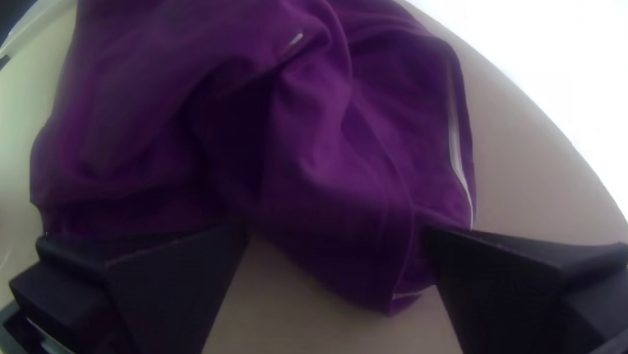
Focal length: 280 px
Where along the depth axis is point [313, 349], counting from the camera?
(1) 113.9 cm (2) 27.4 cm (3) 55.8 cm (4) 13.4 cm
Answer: (4) 13.4 cm
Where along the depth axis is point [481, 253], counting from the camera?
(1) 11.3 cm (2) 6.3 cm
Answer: (2) 6.3 cm
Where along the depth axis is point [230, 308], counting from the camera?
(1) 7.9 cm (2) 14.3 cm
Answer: (2) 14.3 cm
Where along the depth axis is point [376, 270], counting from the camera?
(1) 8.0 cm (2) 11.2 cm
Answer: (2) 11.2 cm
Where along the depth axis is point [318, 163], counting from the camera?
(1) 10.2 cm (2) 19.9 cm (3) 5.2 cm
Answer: (1) 10.2 cm
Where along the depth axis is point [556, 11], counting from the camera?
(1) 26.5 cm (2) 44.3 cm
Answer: (1) 26.5 cm
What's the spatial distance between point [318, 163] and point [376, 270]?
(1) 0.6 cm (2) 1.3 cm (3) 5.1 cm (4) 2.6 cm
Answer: (3) 5.1 cm
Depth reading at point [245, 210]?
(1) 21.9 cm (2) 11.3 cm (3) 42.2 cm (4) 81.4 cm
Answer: (2) 11.3 cm
